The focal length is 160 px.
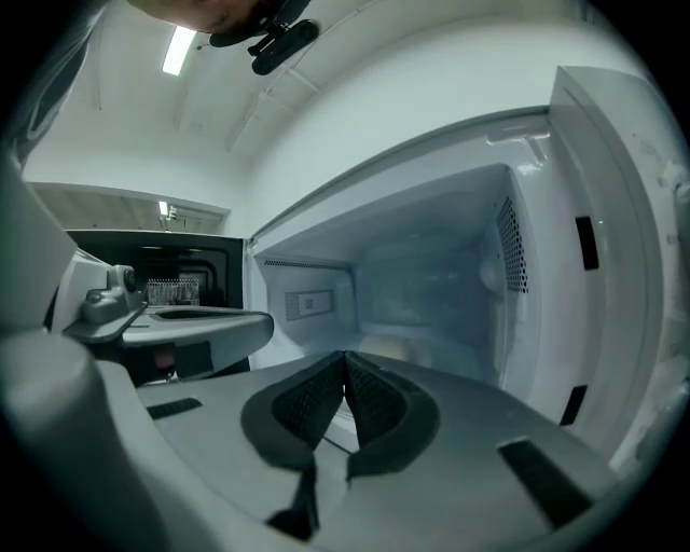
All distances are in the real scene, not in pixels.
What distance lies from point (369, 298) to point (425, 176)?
13.15 inches

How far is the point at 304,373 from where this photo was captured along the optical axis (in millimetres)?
77

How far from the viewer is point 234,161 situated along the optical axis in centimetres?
183.7

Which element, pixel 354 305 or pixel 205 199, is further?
pixel 205 199

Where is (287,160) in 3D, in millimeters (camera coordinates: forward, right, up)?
(1318, -557, 1085)

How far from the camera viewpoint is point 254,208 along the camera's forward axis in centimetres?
168.4

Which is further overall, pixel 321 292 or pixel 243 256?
pixel 321 292

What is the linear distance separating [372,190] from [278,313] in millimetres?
239

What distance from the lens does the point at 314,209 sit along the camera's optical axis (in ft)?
0.413

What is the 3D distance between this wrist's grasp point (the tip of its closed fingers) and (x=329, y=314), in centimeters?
26.1

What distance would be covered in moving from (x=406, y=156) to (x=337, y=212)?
5.7 cm

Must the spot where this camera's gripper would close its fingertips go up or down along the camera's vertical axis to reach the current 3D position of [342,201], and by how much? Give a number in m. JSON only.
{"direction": "up", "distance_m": 0.104}

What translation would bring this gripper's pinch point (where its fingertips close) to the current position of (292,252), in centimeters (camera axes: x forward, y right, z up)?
(12.8, -7.2, 8.4)

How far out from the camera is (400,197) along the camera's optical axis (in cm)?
8.8

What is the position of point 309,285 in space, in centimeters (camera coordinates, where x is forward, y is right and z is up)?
(32.0, -7.2, -2.3)

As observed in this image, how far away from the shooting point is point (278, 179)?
4.535 ft

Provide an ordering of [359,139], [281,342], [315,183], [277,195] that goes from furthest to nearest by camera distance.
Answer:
[277,195]
[315,183]
[359,139]
[281,342]

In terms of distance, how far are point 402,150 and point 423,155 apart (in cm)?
1.3

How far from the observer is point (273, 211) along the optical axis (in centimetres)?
139.4

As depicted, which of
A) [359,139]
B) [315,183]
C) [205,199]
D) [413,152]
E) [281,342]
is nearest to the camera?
[413,152]

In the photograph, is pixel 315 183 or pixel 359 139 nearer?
pixel 359 139

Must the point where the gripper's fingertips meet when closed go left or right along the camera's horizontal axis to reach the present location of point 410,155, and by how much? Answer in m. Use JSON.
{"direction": "right", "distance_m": 0.043}

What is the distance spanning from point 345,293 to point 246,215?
6.968ft

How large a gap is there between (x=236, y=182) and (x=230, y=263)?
8.293 ft

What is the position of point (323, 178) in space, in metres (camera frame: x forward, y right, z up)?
(0.996, -0.146, 0.641)

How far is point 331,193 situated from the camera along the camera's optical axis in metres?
0.114

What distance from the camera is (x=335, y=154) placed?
94.2 cm
